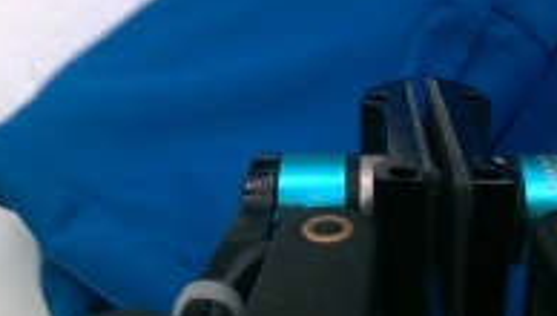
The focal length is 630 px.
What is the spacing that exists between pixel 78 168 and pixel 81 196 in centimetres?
1.3

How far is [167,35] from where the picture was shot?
0.19 metres

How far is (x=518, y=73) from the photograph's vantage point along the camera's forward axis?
0.13m

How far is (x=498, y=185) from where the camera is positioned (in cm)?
7.8

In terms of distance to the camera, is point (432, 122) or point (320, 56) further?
point (320, 56)

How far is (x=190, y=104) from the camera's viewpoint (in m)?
0.17

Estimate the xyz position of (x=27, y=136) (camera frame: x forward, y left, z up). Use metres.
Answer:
(0.178, 0.067, 0.006)

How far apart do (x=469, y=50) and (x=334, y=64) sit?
0.05 meters

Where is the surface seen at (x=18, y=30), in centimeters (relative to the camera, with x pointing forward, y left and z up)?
(21.4, 8.4, 4.2)

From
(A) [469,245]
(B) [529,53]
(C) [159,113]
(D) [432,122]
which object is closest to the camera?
(A) [469,245]

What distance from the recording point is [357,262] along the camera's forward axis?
6.9 centimetres

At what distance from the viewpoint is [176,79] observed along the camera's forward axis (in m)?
0.18

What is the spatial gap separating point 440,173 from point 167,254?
0.225 feet

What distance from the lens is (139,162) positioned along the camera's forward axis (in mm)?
168

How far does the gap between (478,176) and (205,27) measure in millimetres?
124

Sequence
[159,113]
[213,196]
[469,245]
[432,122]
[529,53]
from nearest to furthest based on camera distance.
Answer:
[469,245], [432,122], [529,53], [213,196], [159,113]

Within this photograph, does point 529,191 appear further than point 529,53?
No

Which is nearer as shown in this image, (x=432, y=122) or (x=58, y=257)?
(x=432, y=122)

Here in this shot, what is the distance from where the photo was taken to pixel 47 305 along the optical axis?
0.498ft

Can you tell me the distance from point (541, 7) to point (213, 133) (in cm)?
8.8

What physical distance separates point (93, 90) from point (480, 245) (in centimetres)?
13.3

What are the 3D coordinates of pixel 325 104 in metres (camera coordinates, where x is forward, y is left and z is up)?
(0.163, -0.013, 0.014)

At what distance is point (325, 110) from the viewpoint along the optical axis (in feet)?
0.53
